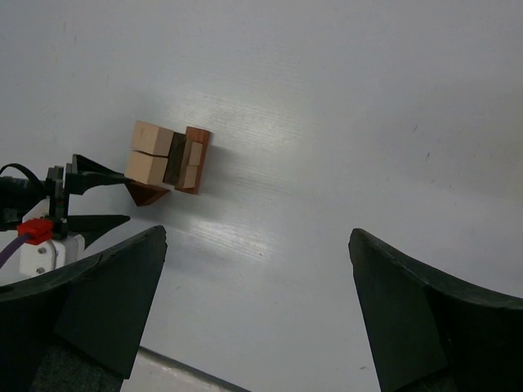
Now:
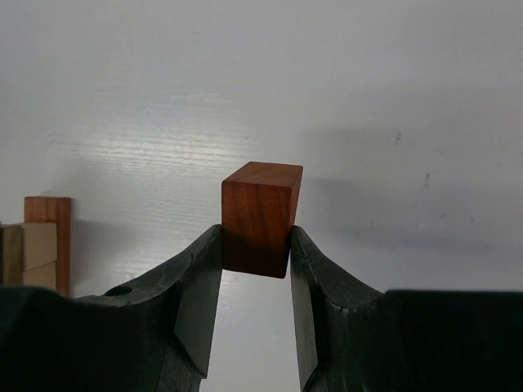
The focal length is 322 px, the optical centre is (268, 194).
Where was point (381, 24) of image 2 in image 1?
[419, 58]
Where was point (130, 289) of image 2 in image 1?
on the gripper
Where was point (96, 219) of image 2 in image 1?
[223, 146]
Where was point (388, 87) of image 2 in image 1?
[415, 97]
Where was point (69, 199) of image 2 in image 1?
[209, 132]
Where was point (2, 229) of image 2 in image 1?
[185, 139]
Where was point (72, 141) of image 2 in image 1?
[217, 98]
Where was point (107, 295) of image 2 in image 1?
on the gripper
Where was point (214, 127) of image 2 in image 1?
[304, 104]
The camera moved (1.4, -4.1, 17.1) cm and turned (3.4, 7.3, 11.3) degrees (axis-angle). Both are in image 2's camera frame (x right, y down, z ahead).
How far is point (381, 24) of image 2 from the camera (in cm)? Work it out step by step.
Match in image 1: (419, 58)
Lens distortion: small
Corrected for the turn = (419, 58) rotated by (-3.4, -7.3, -11.3) degrees = (344, 64)
Shift in y = 64 - 24 = 40 px
Pixels from centre = 64 - 194 = -130 px
Depth = (focal length * move down - pixels from centre * move ahead) / shift = (322 * (-4.1) - (-130) * 17.1) / 40 = (-1320.2 - (-2223)) / 40 = 902.8 / 40 = 22.6 cm
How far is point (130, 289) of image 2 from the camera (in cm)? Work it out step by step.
Match in image 1: it moves with the camera, so can't triangulate
Estimated depth ~ 7.6 cm
